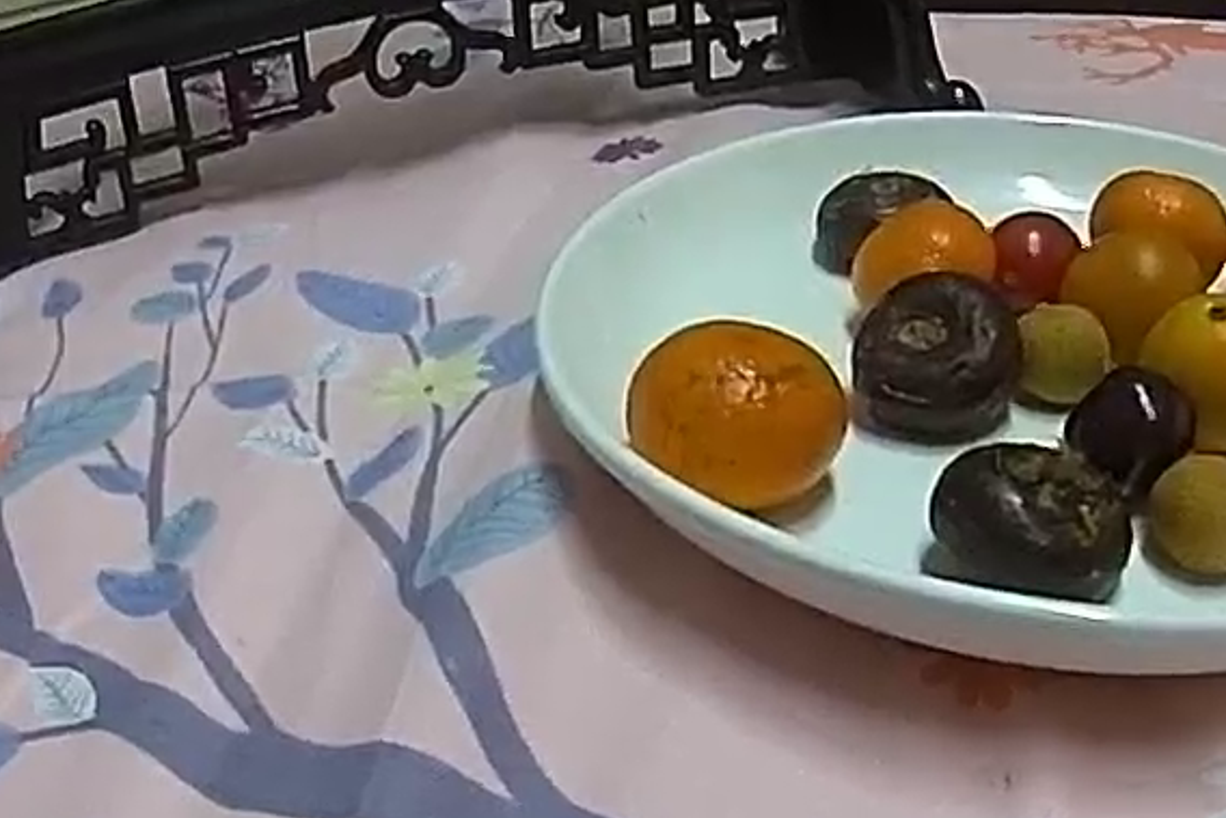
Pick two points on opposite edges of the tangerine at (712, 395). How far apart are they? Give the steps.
Actual size ≈ 4.5 cm
Endpoints: (644, 357), (832, 462)
Size in the image = √((832 − 644)² + (462 − 357)²) = 215 px
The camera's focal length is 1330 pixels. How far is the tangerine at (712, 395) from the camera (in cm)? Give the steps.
Distance from the camera = focal length × actual size / size in the image = 1330 × 4.5 / 215 = 27.8 cm
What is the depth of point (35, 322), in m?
0.40
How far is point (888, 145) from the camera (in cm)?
40.6
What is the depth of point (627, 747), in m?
0.24
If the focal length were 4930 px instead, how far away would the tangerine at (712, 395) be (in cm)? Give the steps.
Distance from the camera = focal length × actual size / size in the image = 4930 × 4.5 / 215 = 103.2 cm
